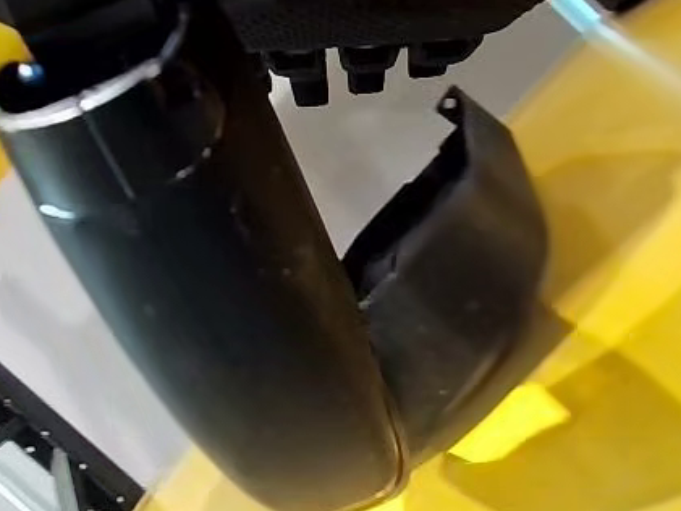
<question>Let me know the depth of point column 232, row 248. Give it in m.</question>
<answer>0.071 m.</answer>
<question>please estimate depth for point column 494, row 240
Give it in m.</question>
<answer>0.144 m.</answer>
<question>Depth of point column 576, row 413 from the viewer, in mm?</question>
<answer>104 mm.</answer>
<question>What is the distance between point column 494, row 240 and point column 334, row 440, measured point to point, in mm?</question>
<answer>76 mm.</answer>
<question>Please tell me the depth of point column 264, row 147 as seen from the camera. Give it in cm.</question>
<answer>7.0 cm.</answer>
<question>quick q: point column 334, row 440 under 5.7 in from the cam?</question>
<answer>Yes.</answer>
